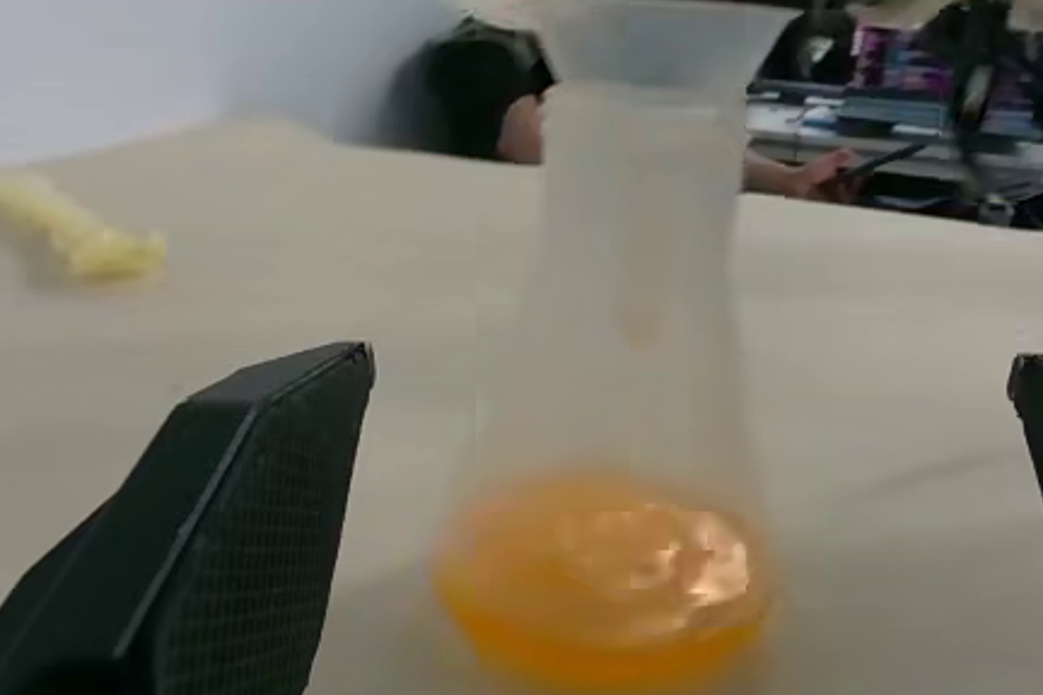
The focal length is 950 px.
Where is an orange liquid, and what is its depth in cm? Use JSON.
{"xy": [626, 618], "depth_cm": 23.0}
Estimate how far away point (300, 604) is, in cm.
7.9
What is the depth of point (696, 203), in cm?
20.2
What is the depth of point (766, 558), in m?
0.270
